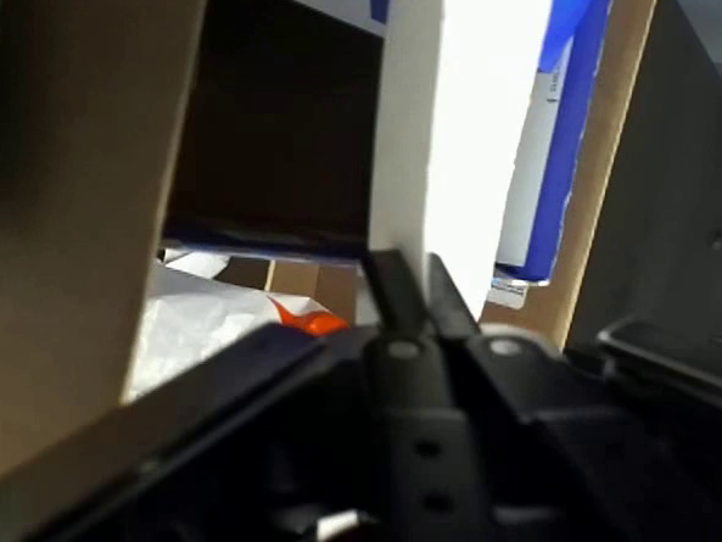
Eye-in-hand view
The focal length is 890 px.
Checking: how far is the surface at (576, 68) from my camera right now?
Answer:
14.5 in.
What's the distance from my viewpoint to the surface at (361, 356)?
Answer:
5.0 in.
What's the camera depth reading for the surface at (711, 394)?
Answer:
4.7 in.
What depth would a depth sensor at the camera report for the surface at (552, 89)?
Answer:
14.4 in.
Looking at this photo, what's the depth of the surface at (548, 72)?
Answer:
14.3 in.
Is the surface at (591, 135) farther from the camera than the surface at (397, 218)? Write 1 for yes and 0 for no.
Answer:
1
